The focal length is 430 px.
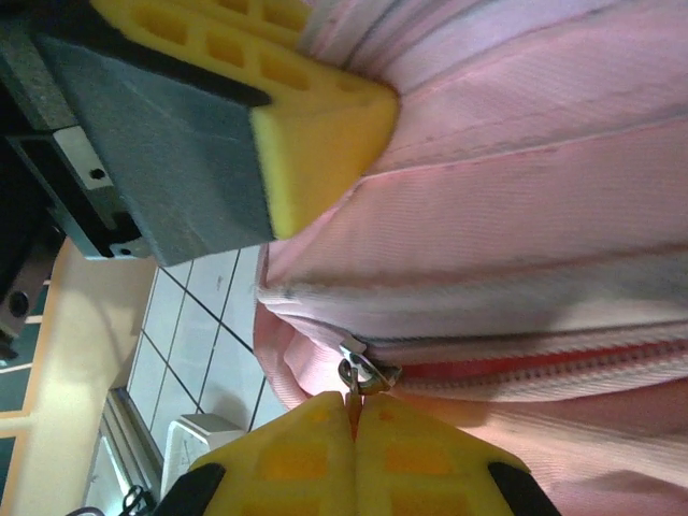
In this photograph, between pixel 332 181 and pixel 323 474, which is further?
pixel 332 181

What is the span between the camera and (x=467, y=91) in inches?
3.14

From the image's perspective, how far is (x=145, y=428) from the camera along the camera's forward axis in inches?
22.11

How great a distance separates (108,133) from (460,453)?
0.08 metres

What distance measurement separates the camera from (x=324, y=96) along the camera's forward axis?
0.280ft

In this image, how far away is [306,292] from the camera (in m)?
0.11

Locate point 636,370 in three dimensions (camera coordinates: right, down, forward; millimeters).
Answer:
(46, 17, 66)

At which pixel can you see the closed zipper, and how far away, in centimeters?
(538, 371), 7.6 centimeters

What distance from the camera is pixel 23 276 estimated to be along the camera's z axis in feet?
0.30

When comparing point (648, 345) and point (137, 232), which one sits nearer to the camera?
point (648, 345)

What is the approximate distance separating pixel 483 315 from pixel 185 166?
0.06 m

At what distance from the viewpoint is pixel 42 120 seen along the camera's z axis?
80 millimetres

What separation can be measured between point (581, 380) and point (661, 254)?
2.4cm

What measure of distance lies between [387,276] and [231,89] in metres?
0.05

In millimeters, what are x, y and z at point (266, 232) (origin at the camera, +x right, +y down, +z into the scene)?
(-18, -7, 100)

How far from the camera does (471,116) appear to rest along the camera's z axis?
0.262 ft

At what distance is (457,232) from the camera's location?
82 mm

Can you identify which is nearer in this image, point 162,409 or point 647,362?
point 647,362
